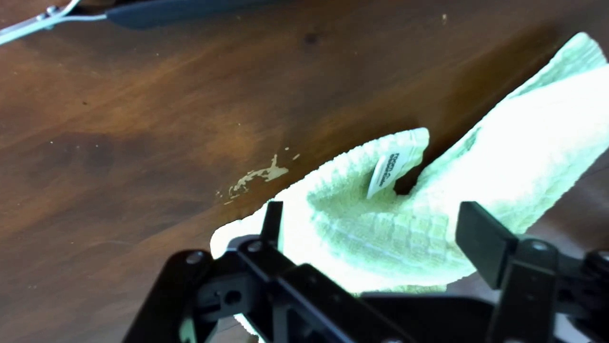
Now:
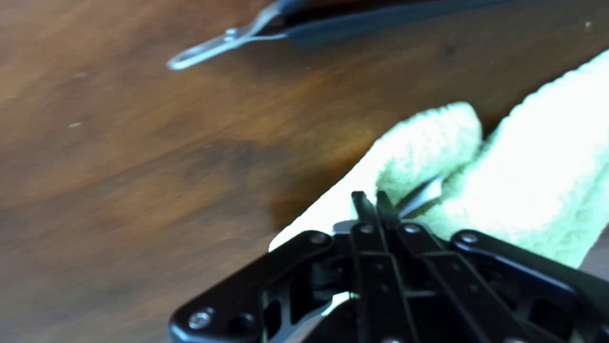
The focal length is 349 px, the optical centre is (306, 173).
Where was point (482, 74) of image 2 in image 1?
[348, 65]
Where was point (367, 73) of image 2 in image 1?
[225, 61]
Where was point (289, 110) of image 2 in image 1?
[143, 101]
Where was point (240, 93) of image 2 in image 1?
[80, 81]
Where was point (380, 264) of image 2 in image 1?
on the gripper
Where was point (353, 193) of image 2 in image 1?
moved
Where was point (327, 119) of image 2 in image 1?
[190, 111]
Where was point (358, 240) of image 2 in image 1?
on the gripper
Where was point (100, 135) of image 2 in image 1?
out of view
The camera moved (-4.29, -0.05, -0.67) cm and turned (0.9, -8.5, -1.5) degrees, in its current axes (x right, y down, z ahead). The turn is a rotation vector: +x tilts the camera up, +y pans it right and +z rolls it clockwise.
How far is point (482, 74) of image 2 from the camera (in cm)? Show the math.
In image 1: (348, 65)
Lens distortion: small
Without the rotation = (348, 65) rotated by (-0.9, 8.5, 1.5) degrees = (404, 70)
Parallax in x = 404 − 482 = -78 px
Pixels from centre = 404 − 306 = 98 px
Depth = (focal length × move right − pixels from centre × move ahead) / parallax = (349 × (-4.29) − 98 × (-0.67)) / (-78) = (-1497.21 − (-65.66)) / (-78) = -1431.55 / (-78) = 18.4 cm
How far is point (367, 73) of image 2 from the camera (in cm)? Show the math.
In image 1: (225, 61)
Lens distortion: small
Without the rotation = (225, 61) rotated by (-0.9, 8.5, 1.5) degrees = (281, 68)
Parallax in x = 281 − 367 = -86 px
Pixels from centre = 281 − 306 = -25 px
Depth = (focal length × move right − pixels from centre × move ahead) / parallax = (349 × (-4.29) − (-25) × (-0.67)) / (-86) = (-1497.21 − 16.75) / (-86) = -1513.96 / (-86) = 17.6 cm
